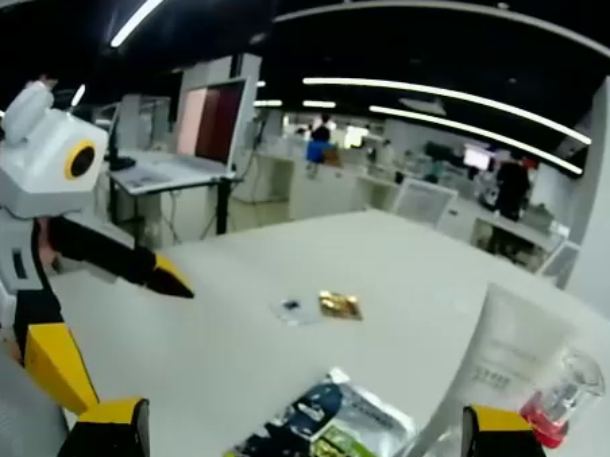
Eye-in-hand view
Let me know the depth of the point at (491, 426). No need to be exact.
6 cm
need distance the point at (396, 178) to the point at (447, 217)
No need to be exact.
70 cm
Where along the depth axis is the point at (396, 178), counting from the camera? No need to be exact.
265 cm
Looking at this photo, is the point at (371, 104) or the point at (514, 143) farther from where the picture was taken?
the point at (371, 104)
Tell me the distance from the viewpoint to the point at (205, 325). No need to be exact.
34 cm
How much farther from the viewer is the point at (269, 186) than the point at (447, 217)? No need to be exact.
160 cm
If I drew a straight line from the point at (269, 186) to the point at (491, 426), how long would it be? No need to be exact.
376 cm
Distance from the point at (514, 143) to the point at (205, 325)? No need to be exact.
502 cm
